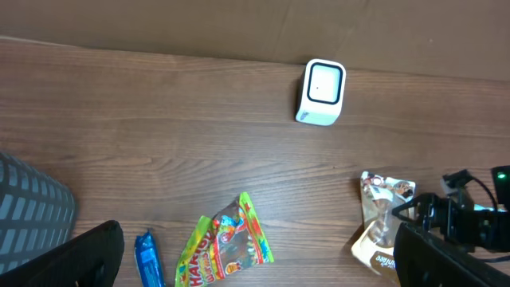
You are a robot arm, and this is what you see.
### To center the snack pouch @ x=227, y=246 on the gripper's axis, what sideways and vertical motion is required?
left: 51 mm / down: 282 mm

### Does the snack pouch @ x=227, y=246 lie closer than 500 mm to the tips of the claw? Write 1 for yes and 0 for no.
1

